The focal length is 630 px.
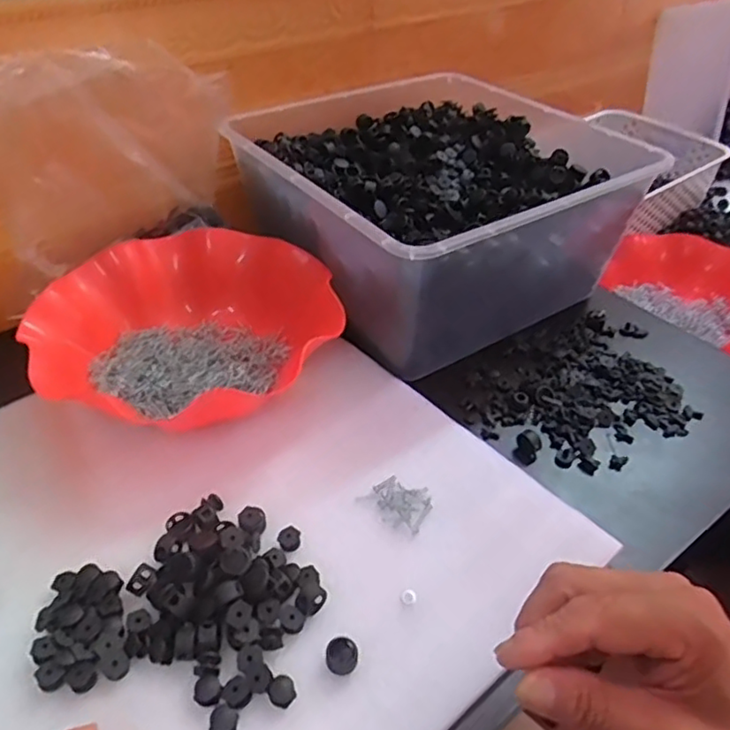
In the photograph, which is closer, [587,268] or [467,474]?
[467,474]

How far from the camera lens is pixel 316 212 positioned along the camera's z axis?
1.604 ft

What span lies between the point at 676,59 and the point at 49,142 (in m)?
0.90

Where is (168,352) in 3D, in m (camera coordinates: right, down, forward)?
(-0.159, -0.010, 0.508)

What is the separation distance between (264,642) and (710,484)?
12.87 inches

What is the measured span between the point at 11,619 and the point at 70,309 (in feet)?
0.79

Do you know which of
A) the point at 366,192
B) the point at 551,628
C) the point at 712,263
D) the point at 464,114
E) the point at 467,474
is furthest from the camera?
the point at 712,263

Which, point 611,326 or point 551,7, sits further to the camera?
point 551,7

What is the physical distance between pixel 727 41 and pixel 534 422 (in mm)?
670

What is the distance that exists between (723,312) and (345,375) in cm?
50.7

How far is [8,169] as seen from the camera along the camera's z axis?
463 millimetres

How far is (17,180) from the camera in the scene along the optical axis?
47.0cm

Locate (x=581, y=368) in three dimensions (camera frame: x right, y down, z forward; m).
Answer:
(0.183, 0.003, 0.533)

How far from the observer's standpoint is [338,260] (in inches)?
19.85

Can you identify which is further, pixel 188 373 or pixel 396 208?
pixel 396 208

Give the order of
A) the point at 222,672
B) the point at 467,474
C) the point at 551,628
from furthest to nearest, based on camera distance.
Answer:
the point at 467,474 → the point at 222,672 → the point at 551,628

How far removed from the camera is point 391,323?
0.49 meters

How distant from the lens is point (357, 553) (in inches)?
15.19

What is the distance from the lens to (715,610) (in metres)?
0.26

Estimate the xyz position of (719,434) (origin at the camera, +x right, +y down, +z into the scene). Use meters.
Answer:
(0.272, 0.053, 0.483)

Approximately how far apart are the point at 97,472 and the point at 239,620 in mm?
172

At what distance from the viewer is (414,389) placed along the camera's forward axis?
0.50 m

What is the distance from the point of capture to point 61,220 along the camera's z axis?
503 mm
